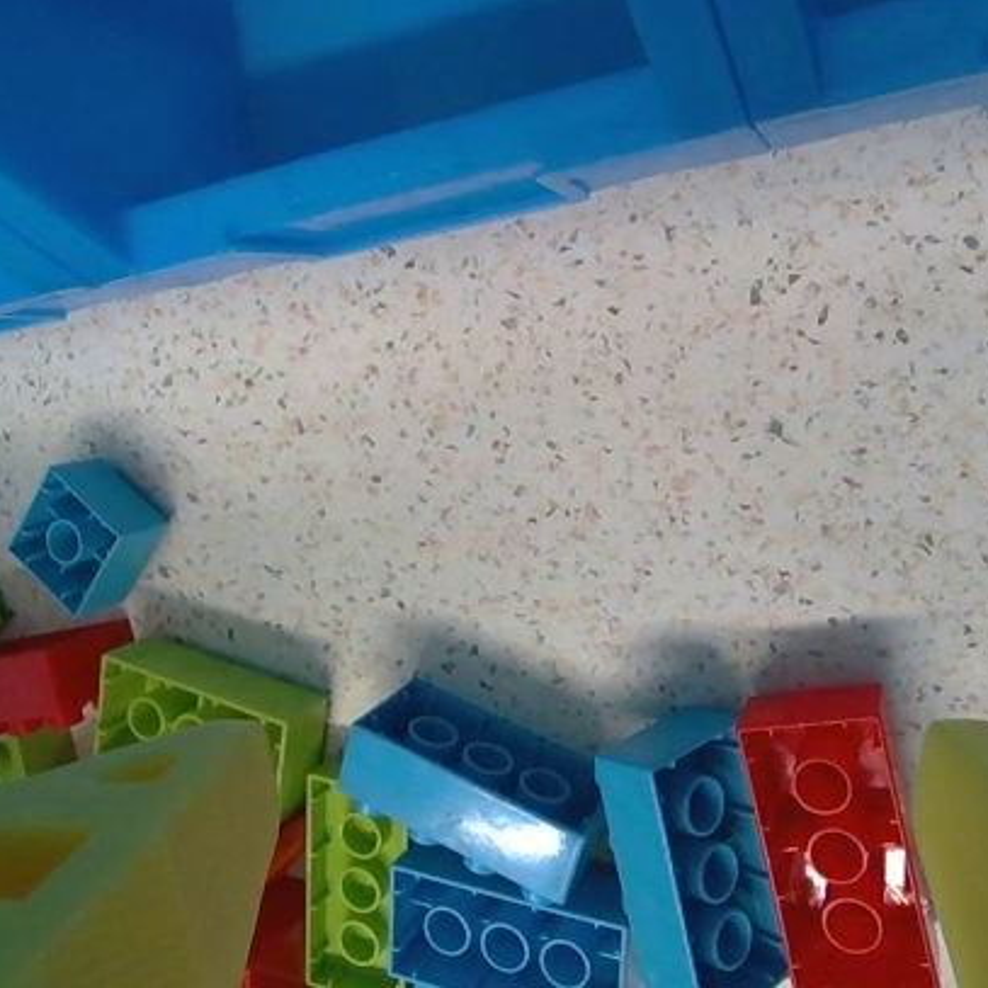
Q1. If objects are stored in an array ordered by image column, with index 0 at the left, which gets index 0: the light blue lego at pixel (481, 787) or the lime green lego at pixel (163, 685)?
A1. The lime green lego.

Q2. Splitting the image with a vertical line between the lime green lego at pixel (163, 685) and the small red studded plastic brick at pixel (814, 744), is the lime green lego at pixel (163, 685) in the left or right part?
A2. Left.

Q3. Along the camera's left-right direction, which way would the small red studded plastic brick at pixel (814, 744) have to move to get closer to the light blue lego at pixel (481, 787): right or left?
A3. Left.

